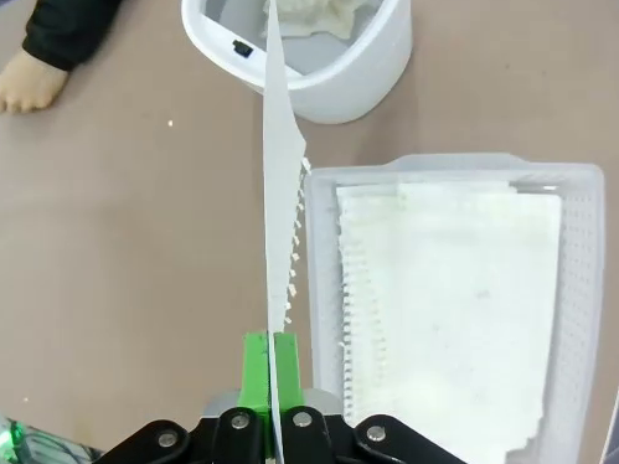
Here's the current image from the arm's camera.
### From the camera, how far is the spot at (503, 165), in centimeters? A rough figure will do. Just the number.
28

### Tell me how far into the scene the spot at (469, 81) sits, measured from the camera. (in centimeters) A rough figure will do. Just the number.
35

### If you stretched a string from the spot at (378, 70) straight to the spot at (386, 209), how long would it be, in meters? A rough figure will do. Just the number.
0.11

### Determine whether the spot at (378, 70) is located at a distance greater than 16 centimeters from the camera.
yes

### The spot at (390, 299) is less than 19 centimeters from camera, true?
no

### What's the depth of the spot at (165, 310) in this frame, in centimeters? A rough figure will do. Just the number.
43

